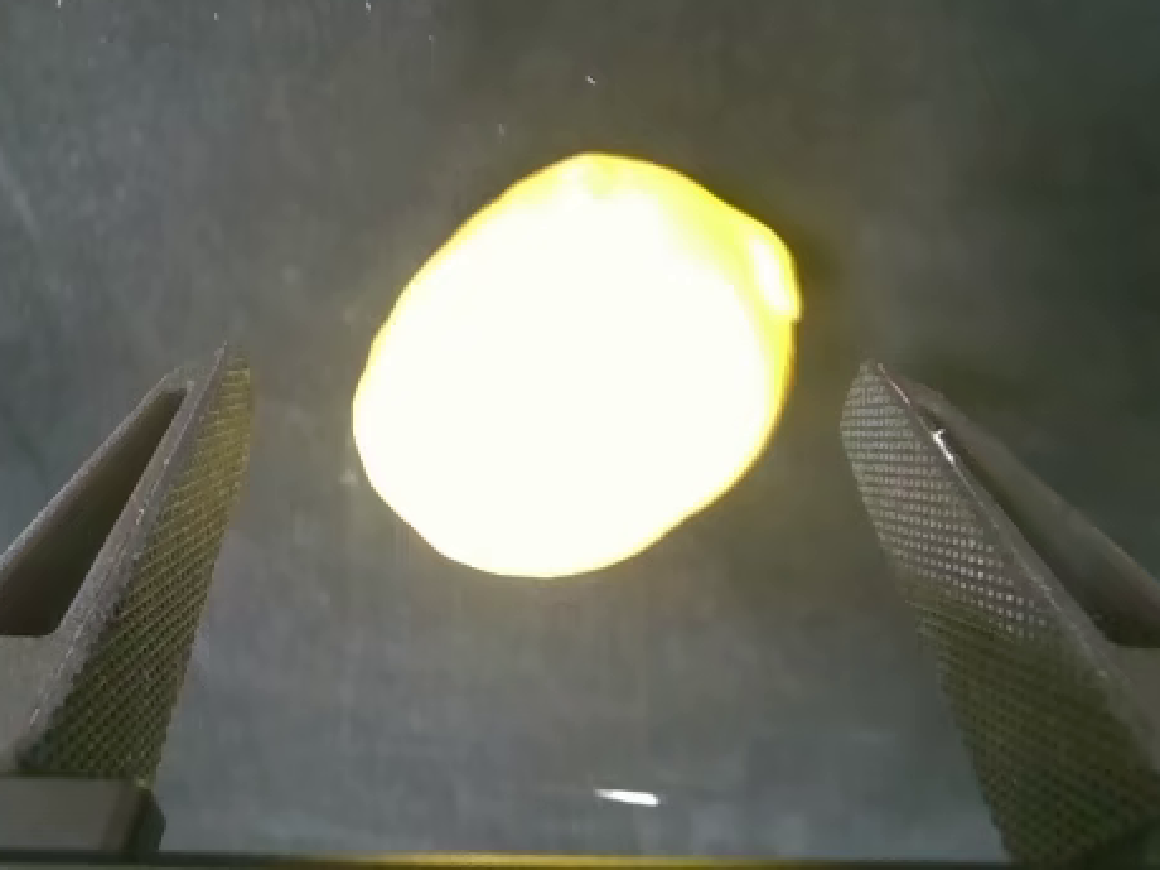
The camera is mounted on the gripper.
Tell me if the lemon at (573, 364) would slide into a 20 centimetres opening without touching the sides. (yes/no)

yes

